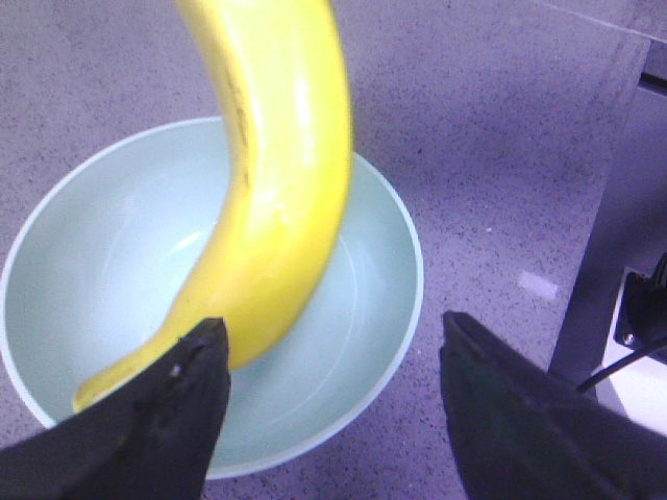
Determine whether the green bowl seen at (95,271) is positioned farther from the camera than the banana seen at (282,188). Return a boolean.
true

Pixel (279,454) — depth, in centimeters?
20.4cm

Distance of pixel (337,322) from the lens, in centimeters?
31.4cm

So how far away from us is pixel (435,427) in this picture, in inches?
11.9in

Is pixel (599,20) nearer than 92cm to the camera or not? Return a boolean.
true

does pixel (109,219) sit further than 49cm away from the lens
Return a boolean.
false

